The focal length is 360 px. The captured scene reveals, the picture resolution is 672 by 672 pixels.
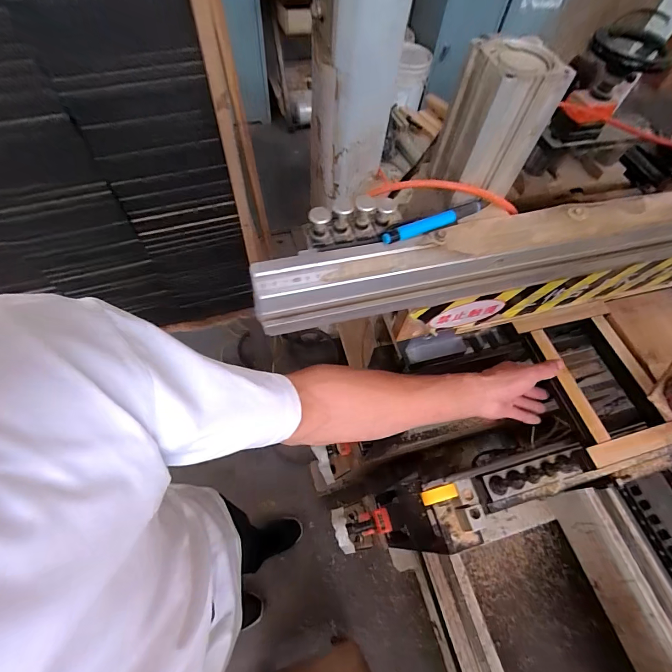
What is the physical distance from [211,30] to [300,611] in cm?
157.6

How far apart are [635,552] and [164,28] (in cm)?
171.2

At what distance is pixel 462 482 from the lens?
51.9 cm

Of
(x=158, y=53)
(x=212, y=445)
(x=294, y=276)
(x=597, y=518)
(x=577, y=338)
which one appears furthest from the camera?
(x=597, y=518)

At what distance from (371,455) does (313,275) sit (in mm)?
809

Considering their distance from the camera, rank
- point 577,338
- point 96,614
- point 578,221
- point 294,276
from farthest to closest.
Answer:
point 577,338, point 578,221, point 294,276, point 96,614

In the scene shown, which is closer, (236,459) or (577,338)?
(577,338)

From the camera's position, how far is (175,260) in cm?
76.1

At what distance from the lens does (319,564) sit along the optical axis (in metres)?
1.309

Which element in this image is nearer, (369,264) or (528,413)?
(369,264)

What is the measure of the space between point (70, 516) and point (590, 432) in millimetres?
588

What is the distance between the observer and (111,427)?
0.667ft

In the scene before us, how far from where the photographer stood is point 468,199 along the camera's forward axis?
359 millimetres

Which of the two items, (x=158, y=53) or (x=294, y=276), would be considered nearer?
(x=294, y=276)

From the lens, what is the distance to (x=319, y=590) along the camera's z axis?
126.1 centimetres

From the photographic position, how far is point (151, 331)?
0.251 metres

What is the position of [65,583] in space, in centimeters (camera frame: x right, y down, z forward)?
(-12.6, 11.5, 16.6)

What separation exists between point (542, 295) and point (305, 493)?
122.7cm

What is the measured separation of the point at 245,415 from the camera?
301 mm

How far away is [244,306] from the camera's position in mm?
975

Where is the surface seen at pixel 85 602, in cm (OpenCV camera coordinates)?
(-12.3, 13.1, 17.5)

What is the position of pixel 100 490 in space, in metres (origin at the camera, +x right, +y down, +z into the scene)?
(-0.129, 0.084, 0.195)

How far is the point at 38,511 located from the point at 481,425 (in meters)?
1.065
